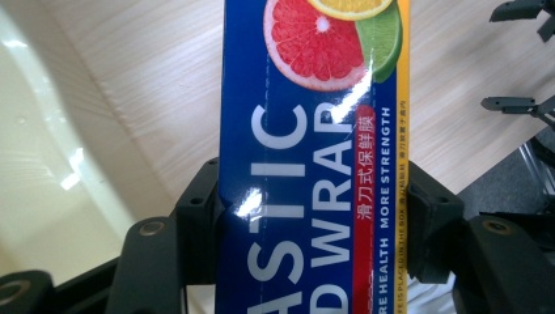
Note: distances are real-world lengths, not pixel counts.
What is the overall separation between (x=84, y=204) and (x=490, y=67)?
49.4 cm

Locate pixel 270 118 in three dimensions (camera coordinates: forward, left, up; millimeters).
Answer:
(79, 2, 11)

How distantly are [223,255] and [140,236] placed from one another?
0.90 inches

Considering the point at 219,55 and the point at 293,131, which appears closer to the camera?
the point at 293,131

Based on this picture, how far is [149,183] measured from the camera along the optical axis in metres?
0.262

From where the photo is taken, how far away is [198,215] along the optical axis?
7.1 cm

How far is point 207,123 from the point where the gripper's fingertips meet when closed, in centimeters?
19.9

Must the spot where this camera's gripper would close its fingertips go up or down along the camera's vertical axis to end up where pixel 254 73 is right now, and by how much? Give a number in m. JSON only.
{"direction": "up", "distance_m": 0.031}

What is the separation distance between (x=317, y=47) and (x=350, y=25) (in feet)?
0.038

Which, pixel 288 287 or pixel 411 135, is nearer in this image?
pixel 288 287

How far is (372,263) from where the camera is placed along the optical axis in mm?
79

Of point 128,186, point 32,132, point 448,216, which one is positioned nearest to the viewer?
point 448,216

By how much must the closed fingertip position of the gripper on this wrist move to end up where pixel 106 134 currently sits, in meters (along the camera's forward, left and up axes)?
(0.091, 0.134, 0.024)

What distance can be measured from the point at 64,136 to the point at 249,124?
102 millimetres

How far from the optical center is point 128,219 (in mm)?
135

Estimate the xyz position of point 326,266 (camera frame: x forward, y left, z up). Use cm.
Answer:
(7.8, -1.3, -3.0)

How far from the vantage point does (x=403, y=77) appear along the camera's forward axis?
81 millimetres

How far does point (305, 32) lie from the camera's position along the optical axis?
80mm

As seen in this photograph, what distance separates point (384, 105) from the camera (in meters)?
0.081

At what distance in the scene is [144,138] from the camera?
277 millimetres

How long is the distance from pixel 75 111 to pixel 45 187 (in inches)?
6.17

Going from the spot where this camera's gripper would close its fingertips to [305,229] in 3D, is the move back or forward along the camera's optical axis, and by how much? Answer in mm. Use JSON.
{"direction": "back", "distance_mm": 36}

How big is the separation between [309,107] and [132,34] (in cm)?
26.1

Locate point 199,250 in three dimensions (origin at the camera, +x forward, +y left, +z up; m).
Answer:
(0.073, 0.020, -0.024)

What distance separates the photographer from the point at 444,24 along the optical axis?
1.129 feet

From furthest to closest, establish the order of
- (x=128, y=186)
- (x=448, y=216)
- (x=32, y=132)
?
(x=32, y=132) → (x=128, y=186) → (x=448, y=216)

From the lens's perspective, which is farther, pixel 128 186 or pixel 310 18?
pixel 128 186
